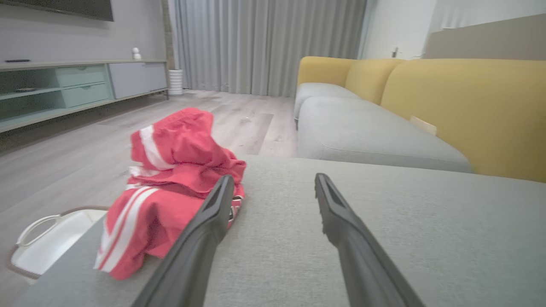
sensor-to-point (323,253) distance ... 0.256 meters
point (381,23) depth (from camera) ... 2.478 meters
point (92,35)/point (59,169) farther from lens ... Point (92,35)
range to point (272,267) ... 0.238 meters
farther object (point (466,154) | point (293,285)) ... Point (466,154)
